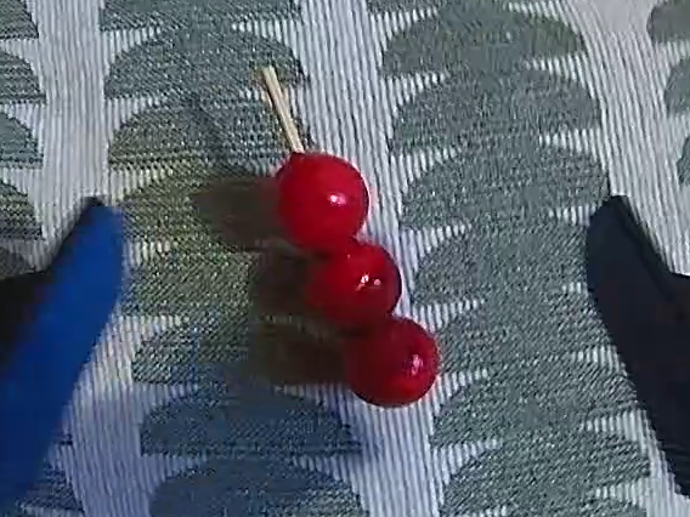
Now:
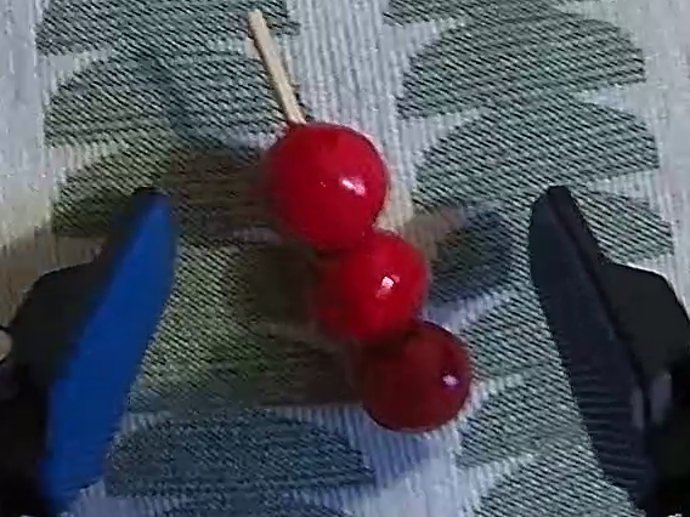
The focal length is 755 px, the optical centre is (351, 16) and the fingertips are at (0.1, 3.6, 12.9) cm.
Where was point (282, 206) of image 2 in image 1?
[287, 220]
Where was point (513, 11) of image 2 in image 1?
[486, 68]
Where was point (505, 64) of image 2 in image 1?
[478, 111]
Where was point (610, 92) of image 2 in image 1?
[569, 135]
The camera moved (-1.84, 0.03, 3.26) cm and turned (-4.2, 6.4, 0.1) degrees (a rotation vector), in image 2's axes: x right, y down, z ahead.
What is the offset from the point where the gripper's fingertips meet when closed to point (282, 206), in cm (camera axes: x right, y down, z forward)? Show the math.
Match in image 1: (287, 220)
Lens distortion: small
Without the rotation = (287, 220) rotated by (4.2, -6.4, -0.1) degrees = (203, 165)
Shift in x = 203 - 282 = -79 px
Pixels from centre = 203 - 351 = -148 px
Depth = (focal length * move right - pixels from centre * move ahead) / shift = (755 * (-1.84) - (-148) * 3.26) / (-79) = (-1389.2 - (-482.48)) / (-79) = -906.72 / (-79) = 11.5 cm
Right of the camera = (x - centre x) * depth / focal length = (282 - 351) * 11.5 / 755 = -1.1 cm
Down from the camera = (y - centre y) * depth / focal length = (206 - 16) * 11.5 / 755 = 2.9 cm
Offset = (right, down, depth) - fingertips = (-1.1, 2.9, 11.5) - (0.1, 3.6, 12.9) = (-1.2, -0.7, -1.4) cm
Would the fingertips close on that exact spot? maybe
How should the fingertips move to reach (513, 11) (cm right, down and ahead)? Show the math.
Match in image 1: (486, 68)
Lens distortion: small
Without the rotation = (486, 68) rotated by (4.2, -6.4, -0.1) degrees = (400, 12)
Shift in x = 400 - 513 = -113 px
Pixels from centre = 400 - 351 = 49 px
Depth = (focal length * move right - pixels from centre * move ahead) / shift = (755 * (-1.84) - 49 * 3.26) / (-113) = (-1389.2 - 159.74) / (-113) = -1548.94 / (-113) = 13.7 cm
Right of the camera = (x - centre x) * depth / focal length = (513 - 351) * 13.7 / 755 = 2.9 cm
Down from the camera = (y - centre y) * depth / focal length = (11 - 16) * 13.7 / 755 = -0.1 cm
Offset = (right, down, depth) - fingertips = (2.9, -0.1, 13.7) - (0.1, 3.6, 12.9) = (2.8, -3.7, 0.8) cm
Would the fingertips close on that exact spot? no
